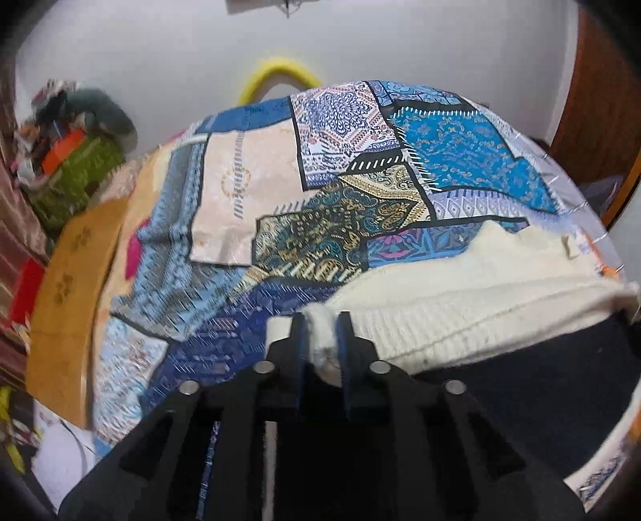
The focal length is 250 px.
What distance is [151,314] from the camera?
0.761 feet

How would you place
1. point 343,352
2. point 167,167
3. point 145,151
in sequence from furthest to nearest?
point 145,151, point 167,167, point 343,352

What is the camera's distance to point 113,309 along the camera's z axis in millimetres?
217

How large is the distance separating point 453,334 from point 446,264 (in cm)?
6.8

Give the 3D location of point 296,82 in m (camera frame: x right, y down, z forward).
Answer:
(-0.122, -0.868, 0.982)

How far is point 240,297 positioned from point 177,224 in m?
0.182

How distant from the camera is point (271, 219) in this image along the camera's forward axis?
33.6cm

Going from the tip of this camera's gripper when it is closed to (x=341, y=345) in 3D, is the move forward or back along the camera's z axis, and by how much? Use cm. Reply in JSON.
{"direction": "back", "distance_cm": 3.7}

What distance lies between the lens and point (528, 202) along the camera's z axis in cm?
25.5

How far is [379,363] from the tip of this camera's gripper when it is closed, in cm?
5.6

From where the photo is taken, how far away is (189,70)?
0.804 meters

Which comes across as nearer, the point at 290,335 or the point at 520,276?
the point at 290,335

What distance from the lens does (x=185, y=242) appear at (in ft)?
0.962

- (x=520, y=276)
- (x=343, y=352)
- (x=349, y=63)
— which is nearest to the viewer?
(x=343, y=352)

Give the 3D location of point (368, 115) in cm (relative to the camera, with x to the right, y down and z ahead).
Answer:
(8.7, -26.3, 39.1)

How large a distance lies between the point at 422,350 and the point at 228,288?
0.240m

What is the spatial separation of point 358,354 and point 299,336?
2.7 centimetres

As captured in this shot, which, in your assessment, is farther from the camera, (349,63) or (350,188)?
(349,63)

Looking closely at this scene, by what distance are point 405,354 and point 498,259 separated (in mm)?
124

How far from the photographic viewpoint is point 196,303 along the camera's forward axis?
0.257 m

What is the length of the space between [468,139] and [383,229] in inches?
11.65

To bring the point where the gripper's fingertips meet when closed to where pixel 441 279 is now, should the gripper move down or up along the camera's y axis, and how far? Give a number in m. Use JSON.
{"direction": "up", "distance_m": 0.021}

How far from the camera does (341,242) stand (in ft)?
0.762

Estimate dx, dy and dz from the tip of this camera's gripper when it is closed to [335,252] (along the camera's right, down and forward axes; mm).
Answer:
(13, -40, 89)

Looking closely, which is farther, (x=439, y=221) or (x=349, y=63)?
(x=349, y=63)

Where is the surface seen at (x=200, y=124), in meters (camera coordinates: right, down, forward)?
(-0.272, -0.303, 0.446)

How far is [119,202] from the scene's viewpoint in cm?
43.3
